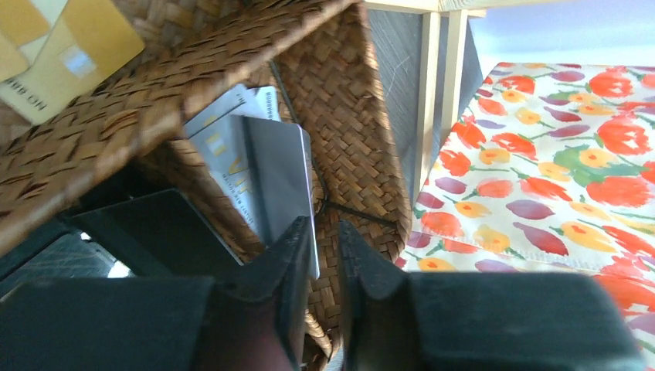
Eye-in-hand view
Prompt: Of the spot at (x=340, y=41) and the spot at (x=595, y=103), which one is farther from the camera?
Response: The spot at (x=595, y=103)

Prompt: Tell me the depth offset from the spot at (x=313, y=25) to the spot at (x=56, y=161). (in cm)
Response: -3.1 cm

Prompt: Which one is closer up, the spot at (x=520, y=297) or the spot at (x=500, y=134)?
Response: The spot at (x=520, y=297)

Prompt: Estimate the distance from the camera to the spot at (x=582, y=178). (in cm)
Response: 28.6 cm

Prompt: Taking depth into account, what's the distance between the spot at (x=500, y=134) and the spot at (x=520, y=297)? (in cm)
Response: 37.0 cm

